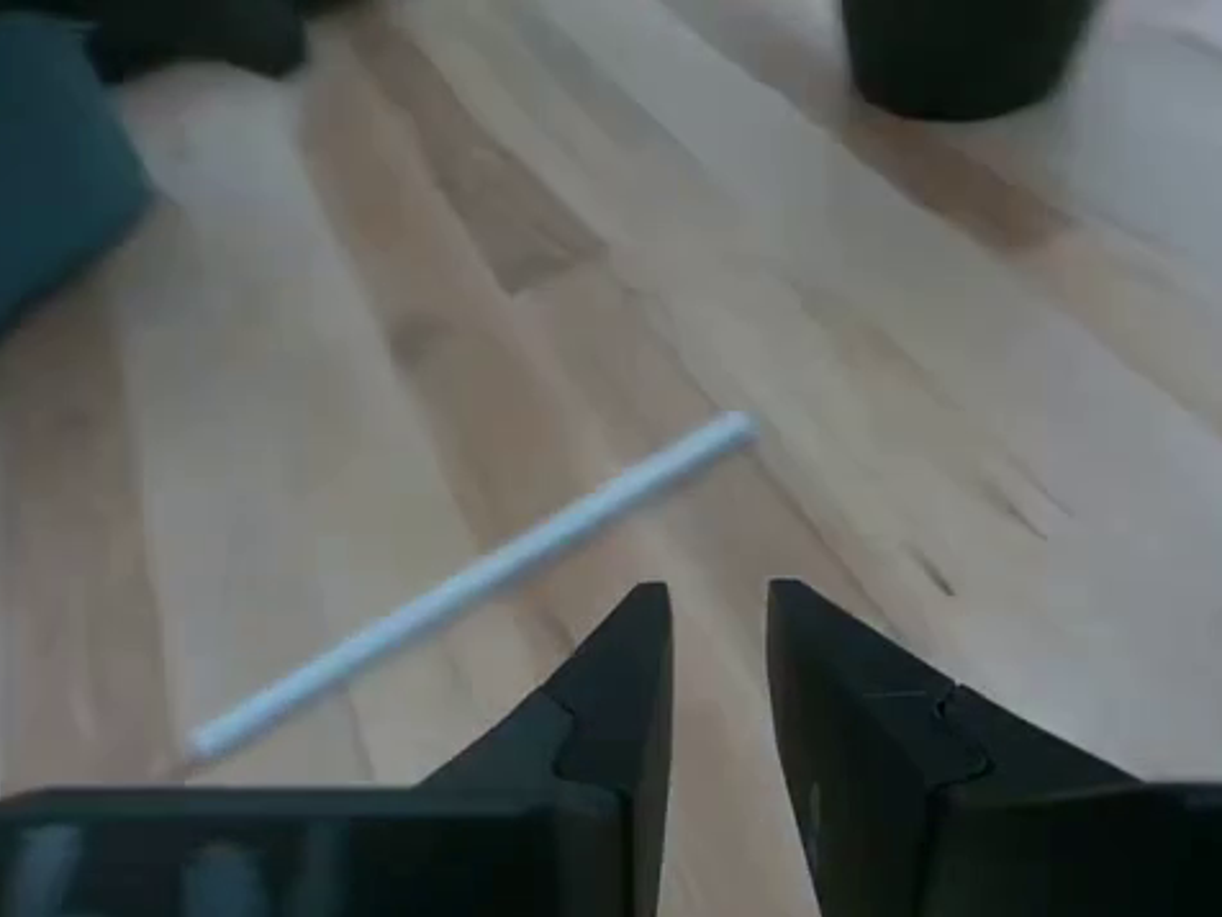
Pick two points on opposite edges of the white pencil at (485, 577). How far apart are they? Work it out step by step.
Real size ≈ 17.0 cm
Edges: (186, 757), (750, 419)
Size in the image = √((750 − 186)² + (757 − 419)²) = 658 px
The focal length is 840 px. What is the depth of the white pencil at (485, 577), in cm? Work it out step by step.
Distance = focal length × real size ÷ size in the image = 840 × 17.0 ÷ 658 = 21.7 cm
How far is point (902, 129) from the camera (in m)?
0.300
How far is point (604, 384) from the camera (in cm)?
25.2
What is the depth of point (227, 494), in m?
0.253
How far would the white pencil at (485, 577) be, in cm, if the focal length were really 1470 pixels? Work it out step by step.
Distance = focal length × real size ÷ size in the image = 1470 × 17.0 ÷ 658 = 38.0 cm
